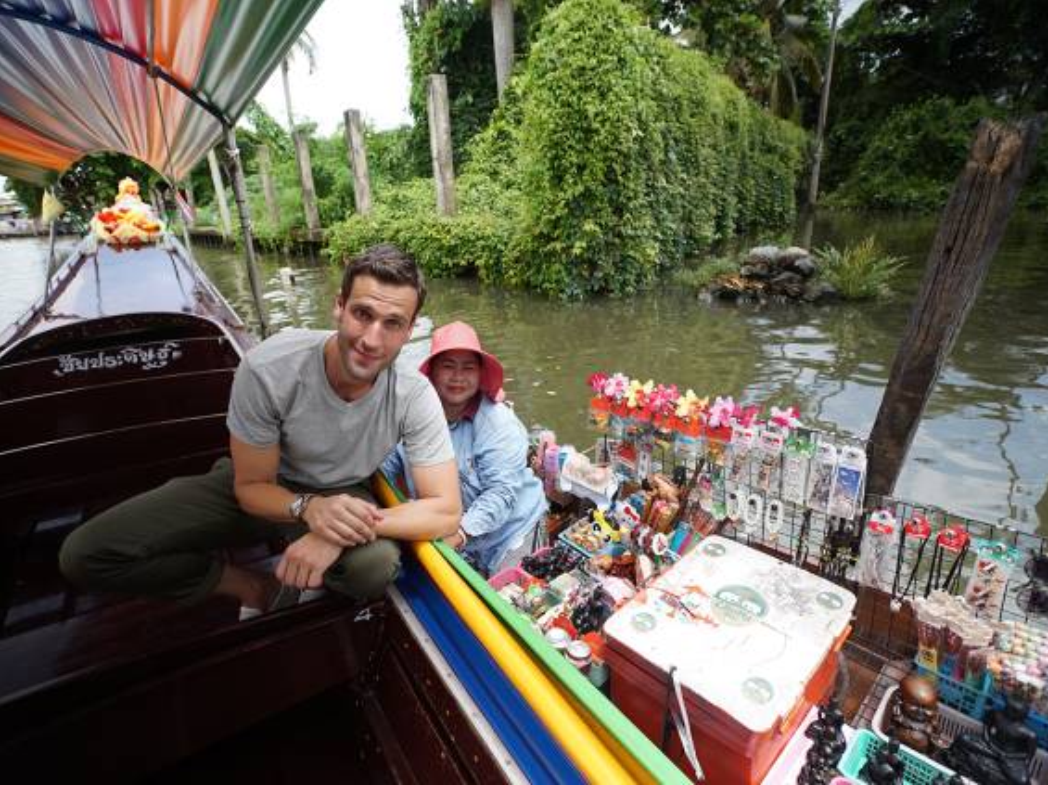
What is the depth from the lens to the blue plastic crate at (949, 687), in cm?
197.8
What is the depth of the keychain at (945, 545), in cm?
213.1
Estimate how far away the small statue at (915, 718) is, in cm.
181.0
